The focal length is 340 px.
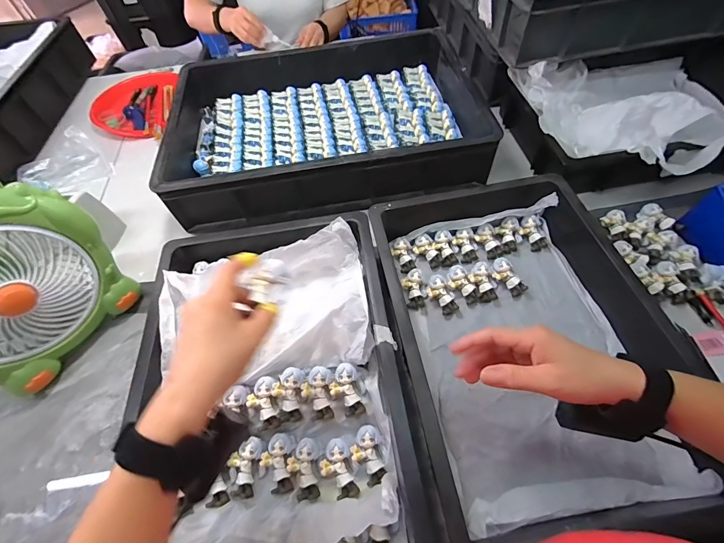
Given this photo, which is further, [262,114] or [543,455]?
[262,114]

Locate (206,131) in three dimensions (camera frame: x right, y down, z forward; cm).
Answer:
(-33.4, -30.1, 72.7)

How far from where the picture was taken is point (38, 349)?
0.474m

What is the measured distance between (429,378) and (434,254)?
7.76 inches

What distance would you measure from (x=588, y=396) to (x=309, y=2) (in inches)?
49.89

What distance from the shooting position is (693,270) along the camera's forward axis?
467 mm

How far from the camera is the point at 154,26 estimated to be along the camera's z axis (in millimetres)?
2047

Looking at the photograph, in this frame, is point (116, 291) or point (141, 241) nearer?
point (116, 291)

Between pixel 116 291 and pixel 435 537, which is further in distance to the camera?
pixel 116 291

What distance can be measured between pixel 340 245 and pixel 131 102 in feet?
2.588

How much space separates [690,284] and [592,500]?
33.0cm

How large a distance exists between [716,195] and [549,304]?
0.835 ft

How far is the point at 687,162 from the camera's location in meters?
0.499

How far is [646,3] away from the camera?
545 millimetres

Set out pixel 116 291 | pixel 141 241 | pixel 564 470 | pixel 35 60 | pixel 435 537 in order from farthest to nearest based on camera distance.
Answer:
pixel 35 60 > pixel 141 241 > pixel 116 291 > pixel 564 470 > pixel 435 537

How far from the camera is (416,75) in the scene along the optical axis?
776 millimetres

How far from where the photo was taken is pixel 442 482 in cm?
32.1

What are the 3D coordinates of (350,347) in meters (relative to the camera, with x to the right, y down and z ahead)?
(-0.015, 0.096, 0.430)

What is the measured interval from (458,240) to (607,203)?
26.8 centimetres

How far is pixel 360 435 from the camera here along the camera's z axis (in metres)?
0.404

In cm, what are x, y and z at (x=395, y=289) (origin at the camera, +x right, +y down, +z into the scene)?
(4.4, 2.3, 44.4)

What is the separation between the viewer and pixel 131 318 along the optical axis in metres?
0.550

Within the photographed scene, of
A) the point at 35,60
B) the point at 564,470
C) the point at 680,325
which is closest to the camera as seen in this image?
the point at 564,470
